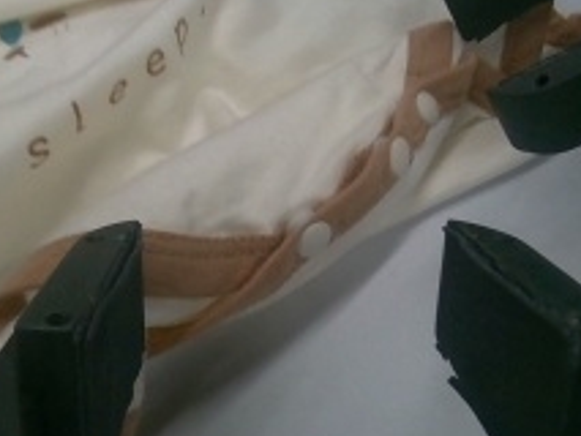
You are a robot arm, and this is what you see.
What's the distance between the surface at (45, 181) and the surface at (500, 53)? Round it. about 13 cm
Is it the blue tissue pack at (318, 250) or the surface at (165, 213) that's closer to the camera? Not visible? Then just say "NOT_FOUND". NOT_FOUND
